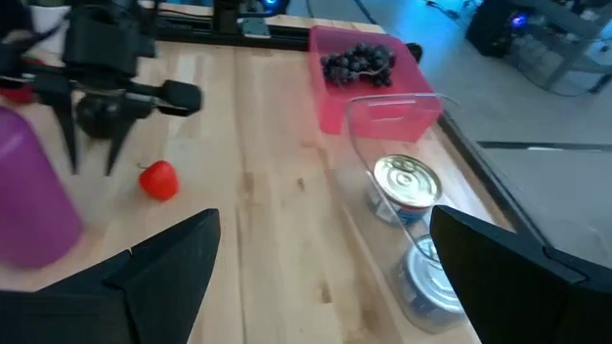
i need the depth for point (523, 184)
Report lengths in cm. Digits only. 186
i need the depth for point (487, 113)
Report lengths in cm. Digits only. 236
i need the depth for point (595, 18)
Report lengths in cm. Digits only. 258
i need the depth for point (367, 123)
Report lengths in cm. Digits only. 41
i need the depth for point (533, 123)
Report lengths in cm. Digits only. 239
i need the depth for point (173, 332)
Report lengths in cm. Digits only. 8
